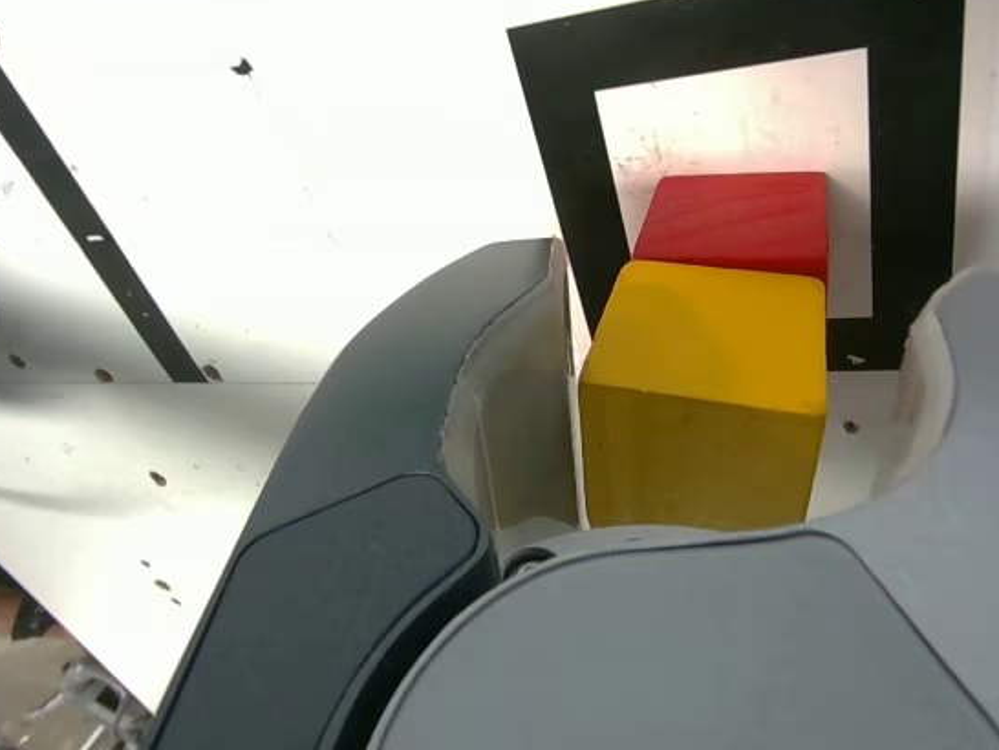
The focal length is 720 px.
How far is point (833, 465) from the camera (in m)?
0.221
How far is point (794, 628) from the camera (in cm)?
5.4
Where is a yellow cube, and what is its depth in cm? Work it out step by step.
Location: (701, 388)
Edges: (580, 393), (823, 399)
Apparent span = √((823 - 580)² + (399 - 393)²) = 243 px
Physical span ≈ 3.9 cm
Distance from the camera = focal length × physical span / apparent span = 720 × 3.9 / 243 = 11.6 cm
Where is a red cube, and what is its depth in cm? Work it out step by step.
Location: (718, 220)
Edges: (651, 205), (825, 228)
Apparent span = √((825 - 651)² + (228 - 205)²) = 176 px
Physical span ≈ 4.0 cm
Distance from the camera = focal length × physical span / apparent span = 720 × 4.0 / 176 = 16.4 cm
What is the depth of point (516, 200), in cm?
19.8
